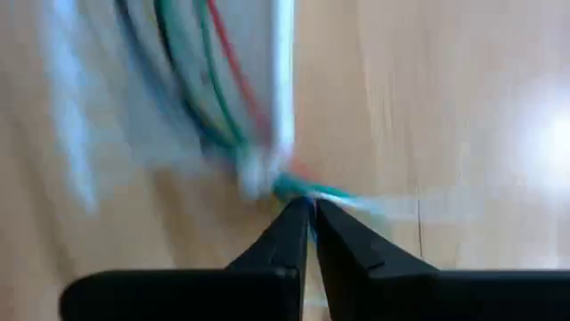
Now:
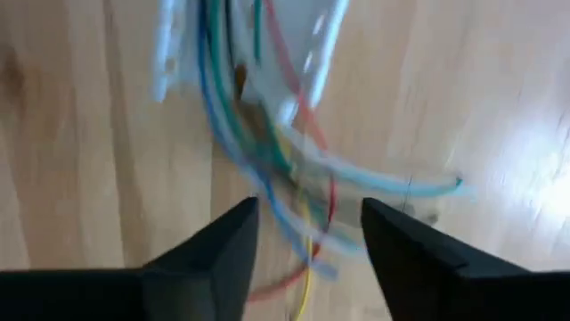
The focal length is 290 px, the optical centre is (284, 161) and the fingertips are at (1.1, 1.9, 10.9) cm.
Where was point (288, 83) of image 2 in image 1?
[259, 136]
